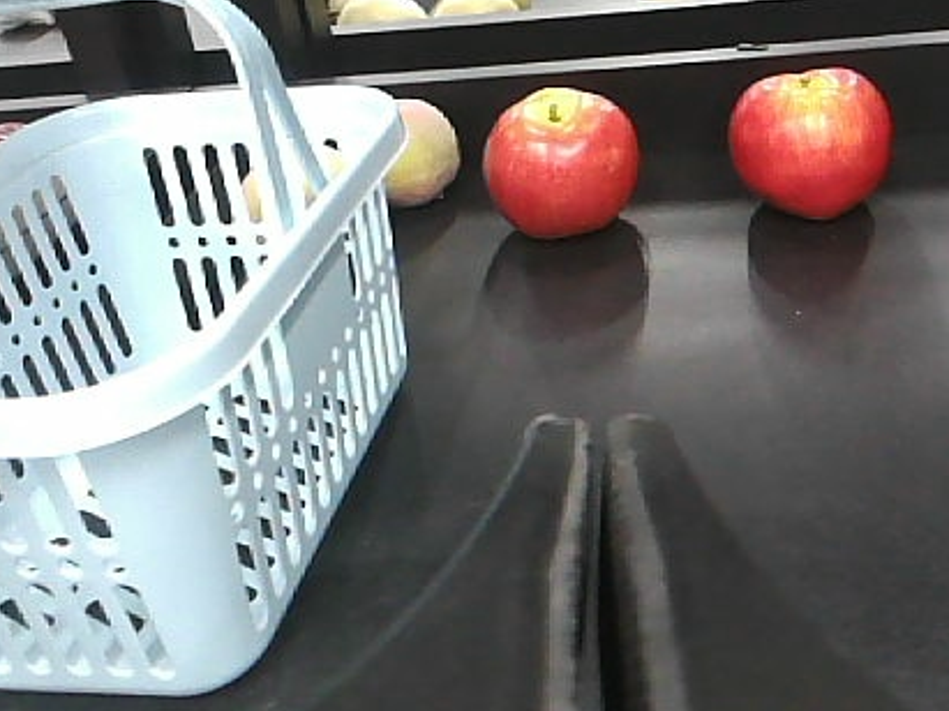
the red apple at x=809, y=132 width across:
95 mm.
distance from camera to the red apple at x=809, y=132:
668 mm.
